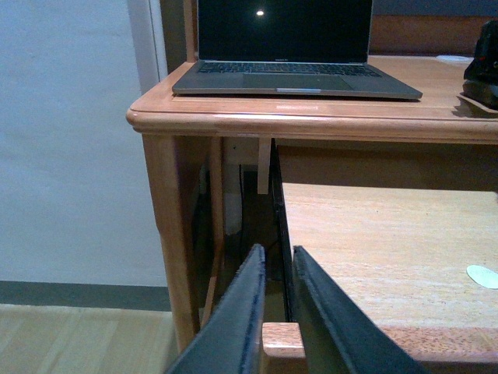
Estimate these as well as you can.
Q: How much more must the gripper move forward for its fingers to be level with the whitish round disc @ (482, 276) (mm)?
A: about 99 millimeters
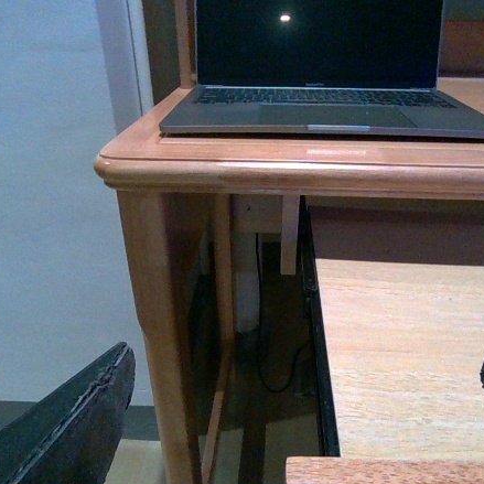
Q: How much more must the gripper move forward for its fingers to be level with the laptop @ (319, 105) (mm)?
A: about 387 millimeters
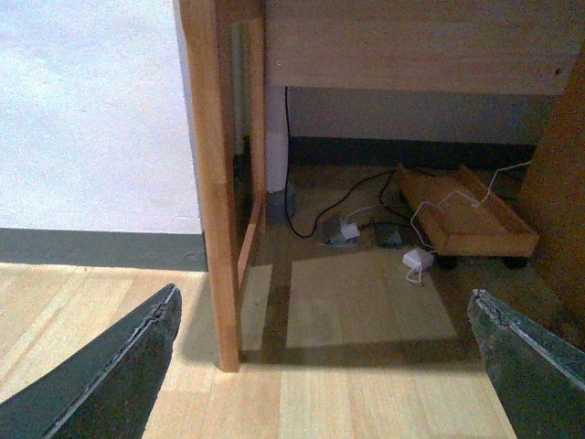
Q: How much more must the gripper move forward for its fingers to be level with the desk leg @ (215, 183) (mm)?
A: about 355 millimeters
